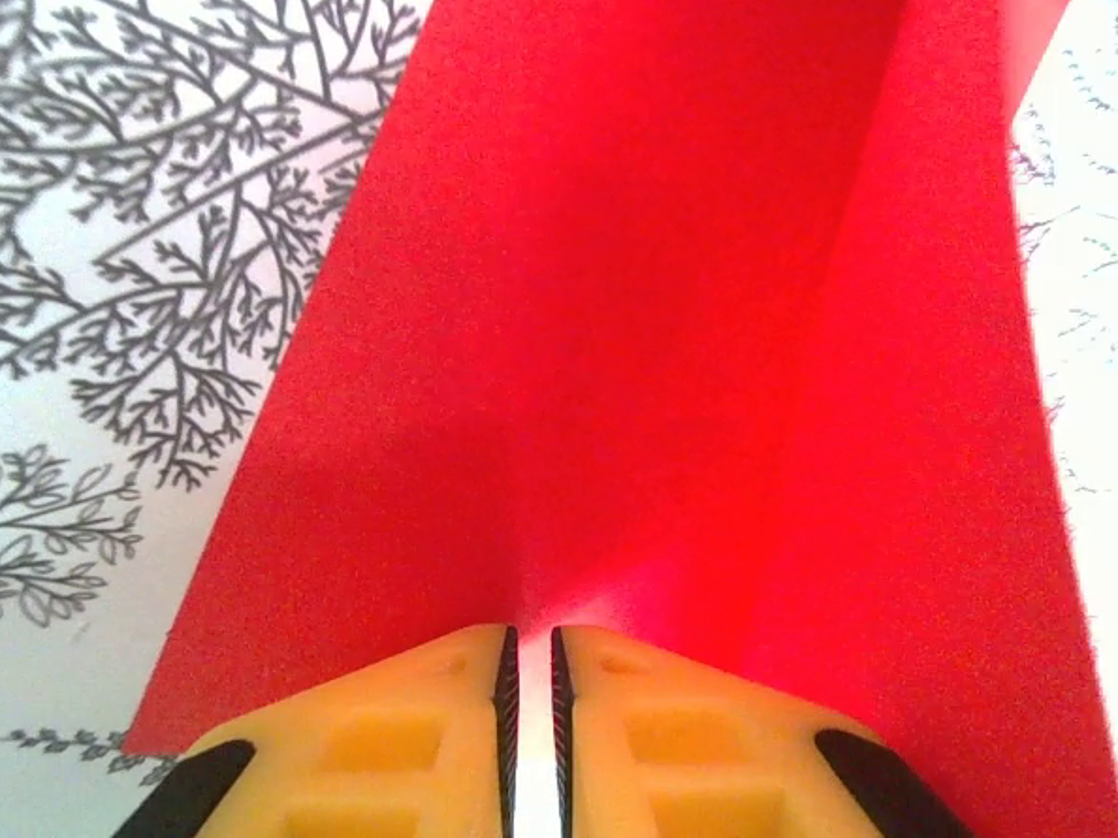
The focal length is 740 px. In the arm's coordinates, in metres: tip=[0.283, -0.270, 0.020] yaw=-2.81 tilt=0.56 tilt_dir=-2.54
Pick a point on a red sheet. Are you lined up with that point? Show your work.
Red sheet: at (663, 343)
Spot straight below the gripper: (531, 650)
Gap right in the picture ~ 0.018 m
Gap up in the picture ~ 0.039 m
Picture right, in the arm's axes = (cos(yaw), sin(yaw)) = (cos(-2.81), sin(-2.81)) = (-0.946, -0.326)
Picture up, in the arm's axes = (-sin(yaw), cos(yaw)) = (0.326, -0.946)
Move = gap right * picture right + gap up * picture up = 0.018 * (-0.946, -0.326) + 0.039 * (0.326, -0.946) = (-0.004, -0.043) m
New position = tip + move = (0.283, -0.270) + (-0.004, -0.043) = (0.279, -0.313) m
Length of the move = sqrt((-0.004)**2 + (-0.043)**2) = 0.043 m
Lined up (within 0.02 m)? 0.043 >= 0.02, so no
